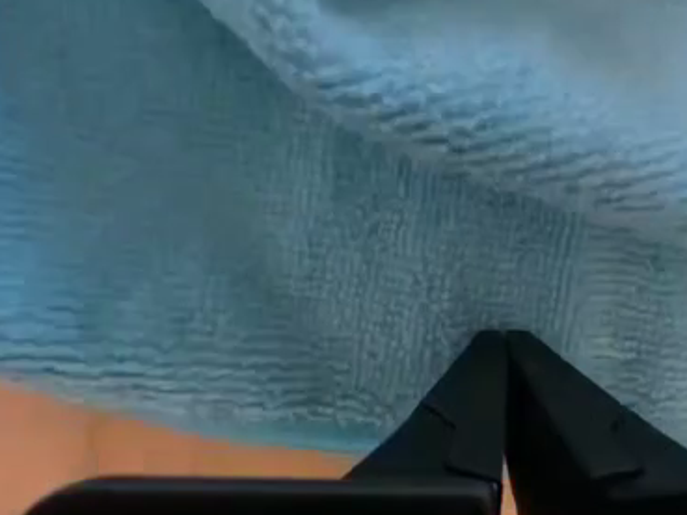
the surface at [13, 328] ↔ the surface at [464, 313] distance ... 69 mm
distance from camera to the surface at [175, 281] ... 102 mm
the surface at [464, 313] or the surface at [559, 385] in front ... the surface at [559, 385]
depth of the surface at [263, 419] ... 103 mm
